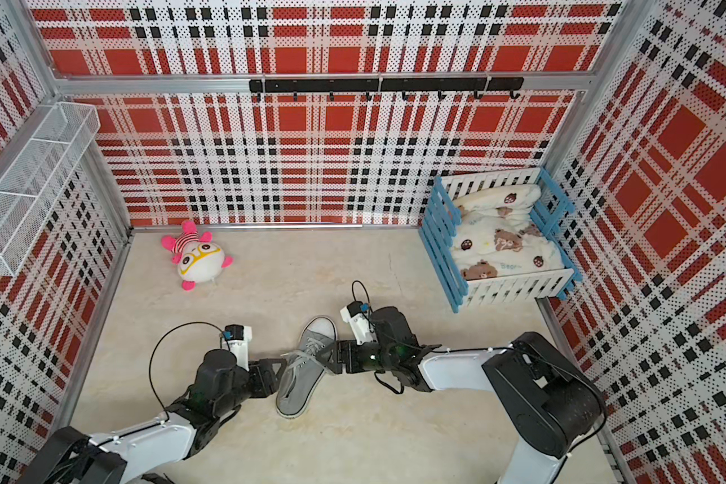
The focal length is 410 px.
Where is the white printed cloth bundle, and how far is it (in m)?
(495, 234), 1.063 m
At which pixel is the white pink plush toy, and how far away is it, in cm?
(197, 258), 106.1 cm
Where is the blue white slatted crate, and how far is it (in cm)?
(481, 293), 102.1 cm
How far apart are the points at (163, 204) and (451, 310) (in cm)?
87.5
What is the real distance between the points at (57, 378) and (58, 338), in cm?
9.2
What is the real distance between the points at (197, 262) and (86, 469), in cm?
63.7
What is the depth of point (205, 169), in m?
1.15
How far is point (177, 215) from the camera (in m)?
1.27
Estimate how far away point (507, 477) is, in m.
0.63
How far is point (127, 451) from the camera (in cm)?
49.2
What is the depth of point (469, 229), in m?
1.07
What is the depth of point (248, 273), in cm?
113.1
